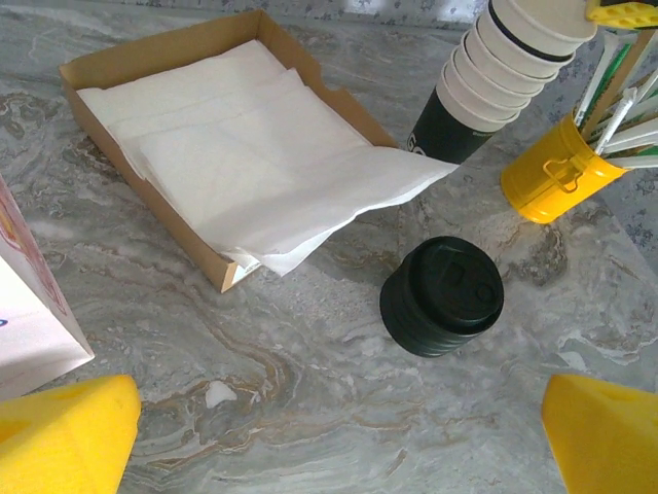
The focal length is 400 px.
Pick the nearer of the spot at 454,78 and the yellow pot at pixel 551,175.
[A] the spot at 454,78
[B] the yellow pot at pixel 551,175
Answer: [A] the spot at 454,78
What's the depth of the marble table at pixel 308,350 in this frame?
[A] 64.7 cm
[B] 125.8 cm
[C] 33.3 cm
[D] 17.1 cm
Answer: [C] 33.3 cm
In the actual world, the yellow pot at pixel 551,175 is how far from the spot at 586,113?
[A] 2.4 cm
[B] 7.0 cm
[C] 4.1 cm
Answer: [B] 7.0 cm
Depth of the spot at 586,113 minus depth of the spot at 118,456?
[A] 55.5 cm
[B] 32.9 cm
Answer: [B] 32.9 cm
between the spot at 394,410 and the spot at 252,34 which is further from camera
[A] the spot at 394,410
[B] the spot at 252,34
Answer: [B] the spot at 252,34
What is the depth value of the spot at 331,125?
[A] 69.8 cm
[B] 41.4 cm
Answer: [B] 41.4 cm
